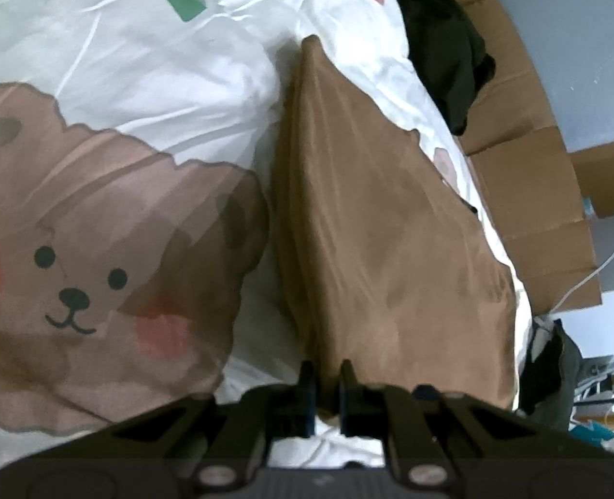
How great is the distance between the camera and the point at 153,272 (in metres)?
0.179

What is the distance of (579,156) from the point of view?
76.8 centimetres

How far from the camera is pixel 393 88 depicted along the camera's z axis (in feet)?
1.481

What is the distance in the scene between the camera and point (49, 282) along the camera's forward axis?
138mm

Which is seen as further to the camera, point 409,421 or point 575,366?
point 575,366

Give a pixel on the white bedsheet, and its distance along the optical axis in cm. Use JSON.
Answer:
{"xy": [84, 56], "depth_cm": 16.3}

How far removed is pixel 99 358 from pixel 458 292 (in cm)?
42.1

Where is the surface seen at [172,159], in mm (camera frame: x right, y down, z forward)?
(-79, -54, 195)

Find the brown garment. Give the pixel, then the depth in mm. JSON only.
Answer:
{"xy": [388, 244], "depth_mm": 340}

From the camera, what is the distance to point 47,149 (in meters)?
0.145

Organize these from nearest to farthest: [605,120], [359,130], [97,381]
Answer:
[97,381] < [359,130] < [605,120]

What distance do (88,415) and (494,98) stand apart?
2.553 feet

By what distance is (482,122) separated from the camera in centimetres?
64.2

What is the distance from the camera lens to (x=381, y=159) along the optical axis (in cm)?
35.3

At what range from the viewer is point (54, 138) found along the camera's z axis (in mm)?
149

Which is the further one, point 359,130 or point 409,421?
point 359,130

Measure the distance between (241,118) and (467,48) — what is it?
0.488 m

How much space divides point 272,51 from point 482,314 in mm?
443

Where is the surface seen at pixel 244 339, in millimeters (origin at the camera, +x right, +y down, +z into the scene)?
(-39, 55, 212)
